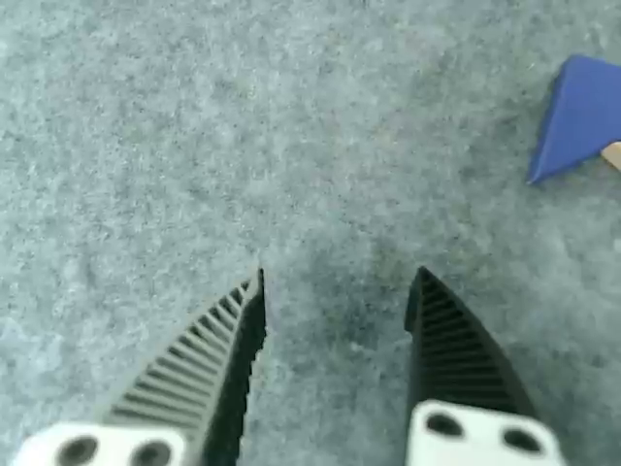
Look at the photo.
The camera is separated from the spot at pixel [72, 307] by 16.2 cm.
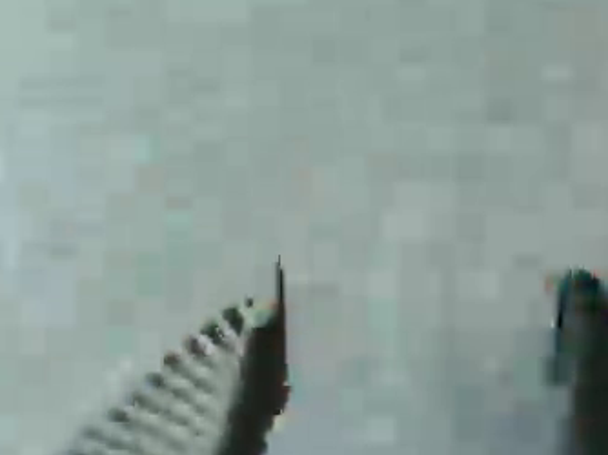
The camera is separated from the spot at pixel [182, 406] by 9.8 cm.
